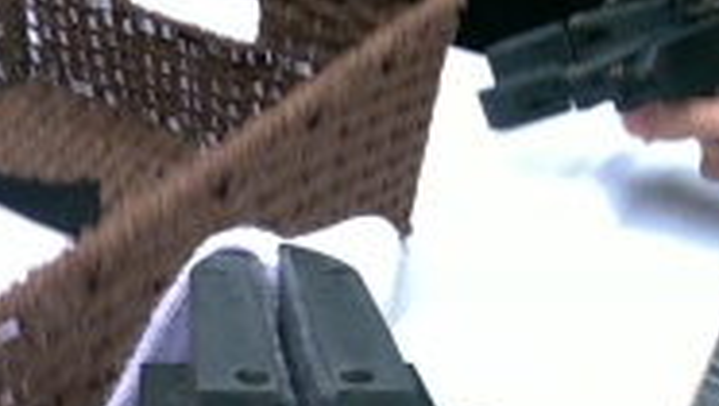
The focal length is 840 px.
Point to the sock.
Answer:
(365, 261)

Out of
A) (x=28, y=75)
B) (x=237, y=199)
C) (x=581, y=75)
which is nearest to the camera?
(x=237, y=199)

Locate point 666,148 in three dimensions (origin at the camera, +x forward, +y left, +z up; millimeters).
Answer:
(528, -170, 29)

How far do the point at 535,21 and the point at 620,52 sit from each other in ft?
3.062

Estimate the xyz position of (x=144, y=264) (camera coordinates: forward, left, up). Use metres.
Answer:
(0.208, 0.055, -0.016)

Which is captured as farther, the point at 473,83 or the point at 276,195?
the point at 473,83

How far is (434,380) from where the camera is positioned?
33.9 cm

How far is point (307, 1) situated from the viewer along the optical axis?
38.3cm

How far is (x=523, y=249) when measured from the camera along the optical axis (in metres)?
0.425

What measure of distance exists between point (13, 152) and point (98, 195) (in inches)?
2.85

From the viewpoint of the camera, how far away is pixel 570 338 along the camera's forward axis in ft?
1.239

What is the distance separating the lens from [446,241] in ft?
1.381

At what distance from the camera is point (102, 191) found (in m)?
0.403

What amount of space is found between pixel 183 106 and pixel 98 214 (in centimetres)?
9.2

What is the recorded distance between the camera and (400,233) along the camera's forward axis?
0.407 meters

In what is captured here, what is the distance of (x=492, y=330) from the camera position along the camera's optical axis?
372mm

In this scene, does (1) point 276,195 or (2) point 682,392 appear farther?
(2) point 682,392

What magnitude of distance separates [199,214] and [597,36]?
0.298 metres
